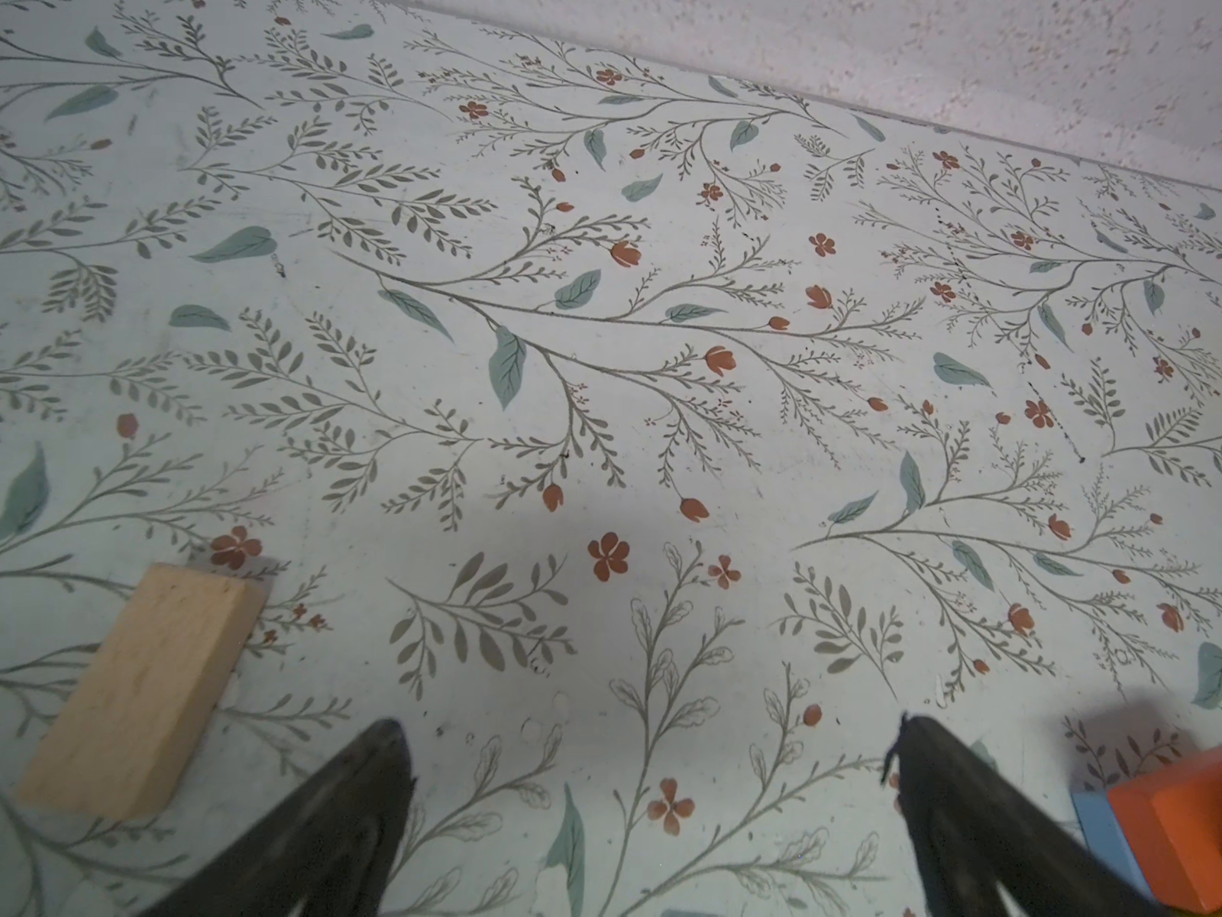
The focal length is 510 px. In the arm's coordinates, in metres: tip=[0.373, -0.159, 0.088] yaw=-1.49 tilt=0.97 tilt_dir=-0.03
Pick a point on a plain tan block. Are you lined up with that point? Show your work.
Plain tan block: pixel (139, 689)
Spot straight below the gripper: (609, 752)
Offset right in the image ≈ -0.133 m
Offset up in the image ≈ 0.015 m
Image right, in the arm's axes = (cos(yaw), sin(yaw)) = (cos(-1.49), sin(-1.49)) = (0.081, -0.997)
Image up, in the arm's axes = (-sin(yaw), cos(yaw)) = (0.997, 0.081)
Move = offset right · image right + offset up · image up = -0.133 · (0.081, -0.997) + 0.015 · (0.997, 0.081) = (0.004, 0.134) m
New position = tip + move = (0.373, -0.159) + (0.004, 0.134) = (0.377, -0.025) m
Distance to move = √(0.004² + 0.134²) = 0.134 m
Lined up (within 0.02 m)? 0.134 ≥ 0.02, so no
